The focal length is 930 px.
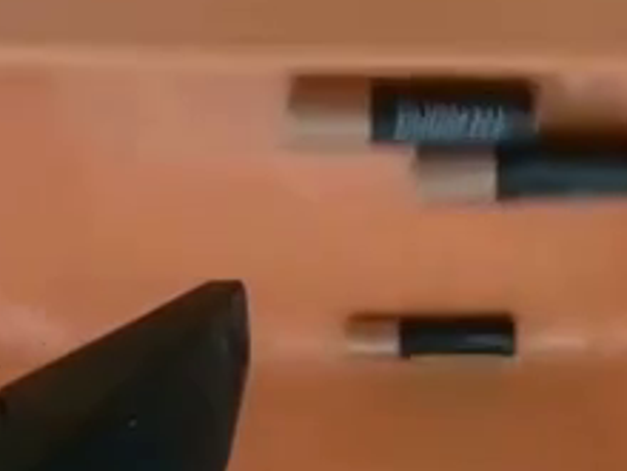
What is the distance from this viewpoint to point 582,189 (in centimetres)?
18.1

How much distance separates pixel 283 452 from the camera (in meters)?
0.232

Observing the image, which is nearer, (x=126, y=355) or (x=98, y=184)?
(x=126, y=355)

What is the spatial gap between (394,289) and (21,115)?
9.2 centimetres

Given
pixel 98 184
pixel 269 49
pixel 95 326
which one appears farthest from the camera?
pixel 95 326

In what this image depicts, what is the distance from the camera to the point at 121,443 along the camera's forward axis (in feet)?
0.262

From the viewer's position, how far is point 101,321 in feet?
0.798

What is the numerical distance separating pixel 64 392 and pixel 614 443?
0.172 m

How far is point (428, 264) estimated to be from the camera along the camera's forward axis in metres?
0.222

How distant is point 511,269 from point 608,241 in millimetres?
24

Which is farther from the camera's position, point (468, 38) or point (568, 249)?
point (568, 249)

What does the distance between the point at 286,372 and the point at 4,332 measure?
0.227 ft

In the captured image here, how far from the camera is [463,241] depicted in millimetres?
215

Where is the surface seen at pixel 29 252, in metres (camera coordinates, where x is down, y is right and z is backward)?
(0.003, -0.064, -0.228)

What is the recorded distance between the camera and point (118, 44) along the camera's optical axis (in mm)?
130

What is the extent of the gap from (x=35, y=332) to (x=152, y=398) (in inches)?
6.70

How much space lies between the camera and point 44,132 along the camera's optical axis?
20.2 cm

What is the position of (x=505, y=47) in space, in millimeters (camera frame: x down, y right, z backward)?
(-26, 27, -125)

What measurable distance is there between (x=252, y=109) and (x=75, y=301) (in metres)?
0.076

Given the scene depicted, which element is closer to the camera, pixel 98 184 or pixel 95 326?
pixel 98 184

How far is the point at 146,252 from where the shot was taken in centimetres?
22.5

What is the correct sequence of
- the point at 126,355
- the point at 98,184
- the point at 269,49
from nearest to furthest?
the point at 126,355 < the point at 269,49 < the point at 98,184

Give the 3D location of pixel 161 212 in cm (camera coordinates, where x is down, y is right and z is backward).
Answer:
(-0.6, -3.3, -21.6)
